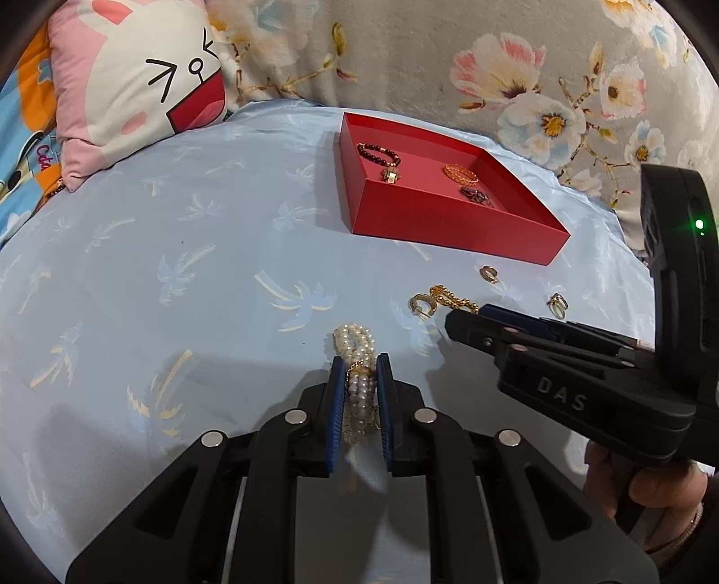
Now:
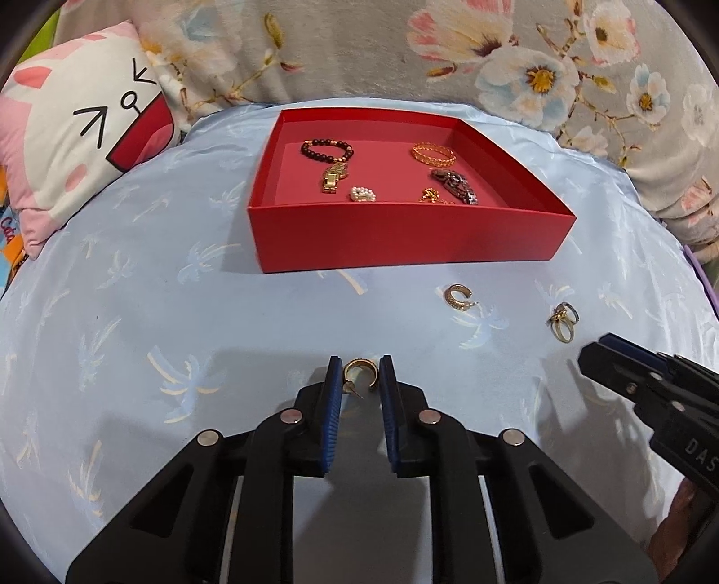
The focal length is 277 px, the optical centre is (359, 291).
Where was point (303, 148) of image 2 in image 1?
[359, 149]
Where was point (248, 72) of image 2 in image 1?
[306, 70]
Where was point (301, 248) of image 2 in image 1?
[390, 219]
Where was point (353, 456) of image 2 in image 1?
[439, 360]
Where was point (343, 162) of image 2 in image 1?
[394, 167]
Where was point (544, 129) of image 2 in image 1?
[548, 167]
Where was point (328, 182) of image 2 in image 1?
[389, 179]
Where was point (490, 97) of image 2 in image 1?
[508, 134]
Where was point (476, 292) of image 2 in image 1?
[499, 274]
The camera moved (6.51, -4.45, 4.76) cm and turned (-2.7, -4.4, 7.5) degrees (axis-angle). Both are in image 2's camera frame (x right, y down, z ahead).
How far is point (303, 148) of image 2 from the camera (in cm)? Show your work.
Match in image 1: (359, 149)
Lens distortion: too large to triangulate
Estimated depth ≈ 28.6 cm
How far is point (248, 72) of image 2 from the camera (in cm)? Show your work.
Match in image 1: (306, 70)
Lens distortion: too large to triangulate
Estimated depth ≈ 34.0 cm
